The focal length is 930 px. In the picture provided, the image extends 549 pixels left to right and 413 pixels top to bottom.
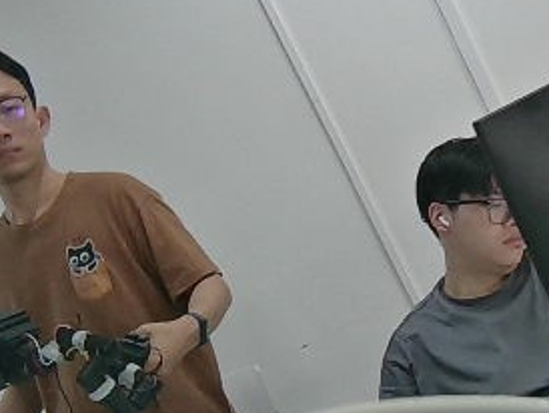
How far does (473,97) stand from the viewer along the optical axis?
8.208 feet

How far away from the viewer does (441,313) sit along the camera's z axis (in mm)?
1695

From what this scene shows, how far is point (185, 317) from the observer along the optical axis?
191.4cm

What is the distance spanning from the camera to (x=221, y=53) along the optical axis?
8.776ft

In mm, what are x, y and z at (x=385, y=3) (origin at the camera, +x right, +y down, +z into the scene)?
(301, -542, 2537)

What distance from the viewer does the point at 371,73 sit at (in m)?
2.570

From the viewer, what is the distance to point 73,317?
1965mm

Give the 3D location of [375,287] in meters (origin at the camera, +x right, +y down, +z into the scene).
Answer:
(0.288, 0.231, 2.632)

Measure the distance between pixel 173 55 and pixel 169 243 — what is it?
0.885 meters

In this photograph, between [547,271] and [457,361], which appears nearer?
[547,271]

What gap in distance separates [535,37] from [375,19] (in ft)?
1.414

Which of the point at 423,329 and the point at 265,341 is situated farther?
the point at 265,341

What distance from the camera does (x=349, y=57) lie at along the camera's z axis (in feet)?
8.466

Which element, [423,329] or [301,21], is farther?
[301,21]

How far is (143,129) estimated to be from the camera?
2762 millimetres

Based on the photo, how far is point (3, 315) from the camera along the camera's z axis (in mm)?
1543

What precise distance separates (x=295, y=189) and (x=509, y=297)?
110.0 cm

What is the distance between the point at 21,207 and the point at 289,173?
0.876 m

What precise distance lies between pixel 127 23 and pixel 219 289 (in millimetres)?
1067

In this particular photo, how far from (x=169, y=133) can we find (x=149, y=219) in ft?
2.562

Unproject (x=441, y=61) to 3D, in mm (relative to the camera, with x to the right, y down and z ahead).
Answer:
(451, -390, 2515)

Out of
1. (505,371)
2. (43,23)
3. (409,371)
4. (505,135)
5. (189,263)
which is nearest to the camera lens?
(505,135)

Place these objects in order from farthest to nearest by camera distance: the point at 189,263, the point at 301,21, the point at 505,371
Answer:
the point at 301,21
the point at 189,263
the point at 505,371
